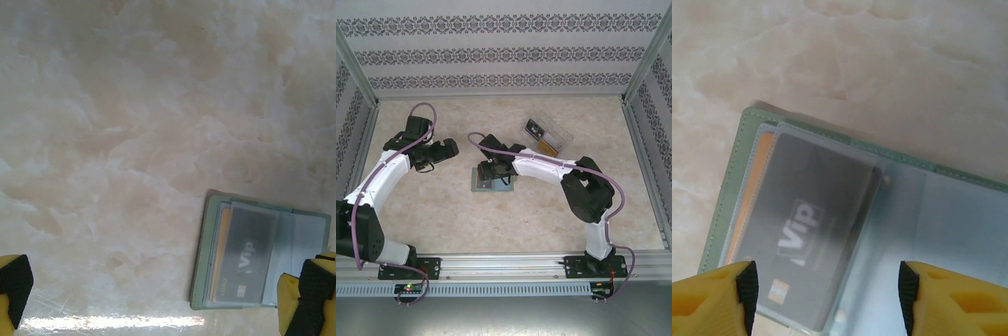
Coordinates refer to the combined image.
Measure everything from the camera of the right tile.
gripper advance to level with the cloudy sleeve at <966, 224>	3.0 centimetres
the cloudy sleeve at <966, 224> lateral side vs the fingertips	right
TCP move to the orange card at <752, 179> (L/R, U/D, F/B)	3.9 centimetres left, 0.6 centimetres up and 6.0 centimetres forward
